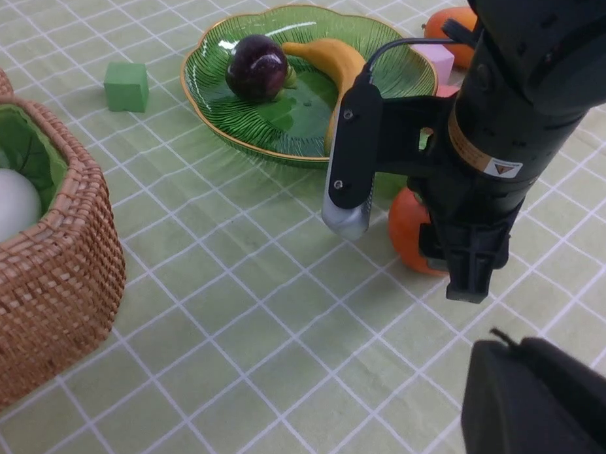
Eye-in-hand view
distance from the surface at <582, 314> to the surface at <309, 123> is roughly 30.6 centimeters
Seen from the camera, the surface at <582, 314> lies at a depth of 47.2 centimeters.
The straight-line distance between the surface at <162, 252> and the surface at <49, 195> is 10.1 centimeters.
The range from the camera to the surface at <5, 163> is 42.1 centimeters.
